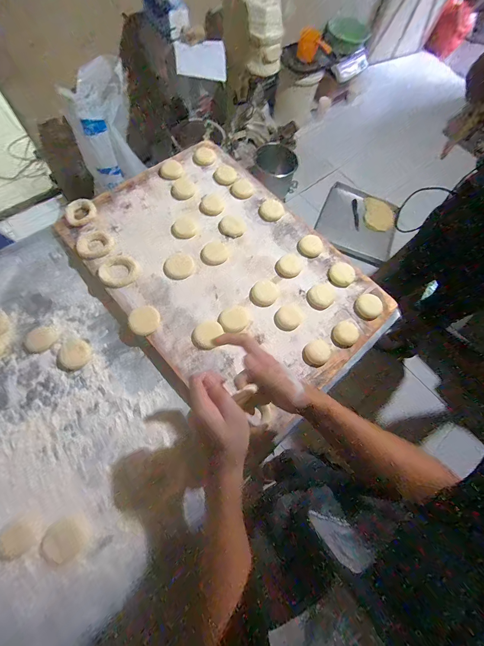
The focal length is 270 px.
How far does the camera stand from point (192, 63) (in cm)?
127.7

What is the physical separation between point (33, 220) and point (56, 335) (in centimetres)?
186.9

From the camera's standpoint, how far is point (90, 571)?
0.396 meters

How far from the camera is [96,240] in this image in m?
0.565

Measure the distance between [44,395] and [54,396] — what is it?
1.7cm

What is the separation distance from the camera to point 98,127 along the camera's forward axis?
134.8cm

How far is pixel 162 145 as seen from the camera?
1647mm

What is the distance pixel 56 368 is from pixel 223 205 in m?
0.473

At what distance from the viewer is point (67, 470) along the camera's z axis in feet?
1.444

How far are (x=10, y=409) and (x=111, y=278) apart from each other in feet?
0.920

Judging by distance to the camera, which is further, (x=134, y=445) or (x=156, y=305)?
(x=156, y=305)

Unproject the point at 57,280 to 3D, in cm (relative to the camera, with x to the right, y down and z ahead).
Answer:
(-38.0, -8.8, 56.4)

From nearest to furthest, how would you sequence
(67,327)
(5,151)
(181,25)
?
(67,327), (181,25), (5,151)

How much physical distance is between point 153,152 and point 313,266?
1.604 m

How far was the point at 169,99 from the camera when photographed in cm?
146.0

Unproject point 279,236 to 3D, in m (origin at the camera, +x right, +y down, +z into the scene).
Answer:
(0.083, -0.190, 0.604)

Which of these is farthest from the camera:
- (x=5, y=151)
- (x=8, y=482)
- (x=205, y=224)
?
(x=5, y=151)

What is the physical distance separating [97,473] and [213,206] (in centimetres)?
56.3

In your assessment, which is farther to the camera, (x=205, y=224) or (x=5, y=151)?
(x=5, y=151)

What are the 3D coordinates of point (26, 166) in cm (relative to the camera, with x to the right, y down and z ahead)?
(-145.6, -105.8, 185.4)

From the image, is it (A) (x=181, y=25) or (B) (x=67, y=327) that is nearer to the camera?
(B) (x=67, y=327)

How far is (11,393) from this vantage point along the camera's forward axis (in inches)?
18.74

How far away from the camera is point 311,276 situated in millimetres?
578
